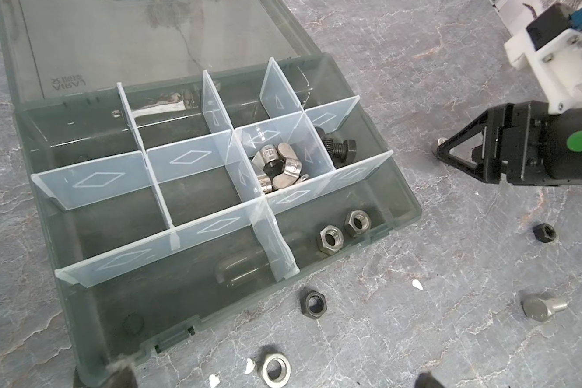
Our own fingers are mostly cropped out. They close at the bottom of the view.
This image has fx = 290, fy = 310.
[request] Along the gripper's pointing direction, how far is the fingertip plane from the black screw @ (341,149)?
[reply] Something like 25.9 cm.
[request] What forward advance puts the fingertips level with the black nut @ (314,309)?
[reply] Still 14.3 cm.
[request] Given the gripper's current pointing direction, how far ahead of the fingertips is the organizer box @ (125,304)?
[reply] About 11.8 cm along the axis.
[request] What's the left-right separation from the fingertips to the organizer box @ (125,304)?
[reply] Best guess: 11.5 cm left.
[request] In the wrist image, what vertical offset does the black screw @ (341,149) have from the end effector's pointing axis?
[reply] Just 0.5 cm up.
[request] What is the depth gap between the gripper fingertips and the silver screw @ (541,307), along the approach direction only?
[reply] 17.8 cm along the approach axis.
[request] Need the left-right offset of the black nut @ (314,309) wrt the fingertips.
[reply] Roughly 4.0 cm right for the black nut @ (314,309).
[request] Say whether the arm needs to shift left or right to align with the silver screw @ (541,307).
[reply] Right for the silver screw @ (541,307).
